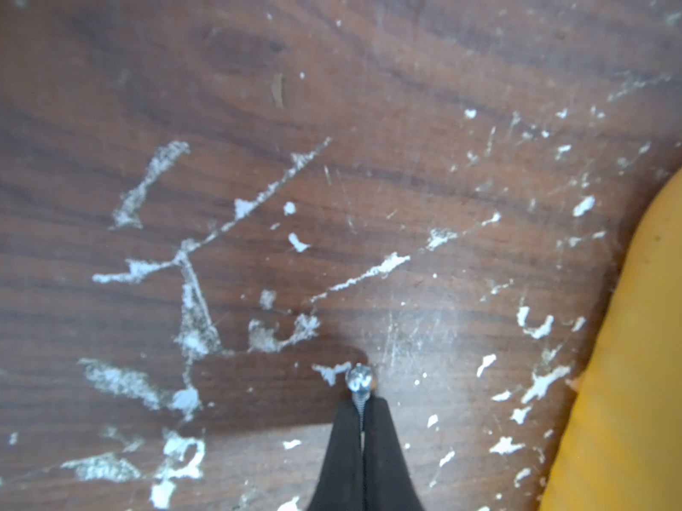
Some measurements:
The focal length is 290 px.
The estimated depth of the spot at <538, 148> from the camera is 8.2 centimeters.
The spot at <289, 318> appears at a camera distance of 8.6 centimeters.
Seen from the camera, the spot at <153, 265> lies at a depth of 7.7 centimeters.
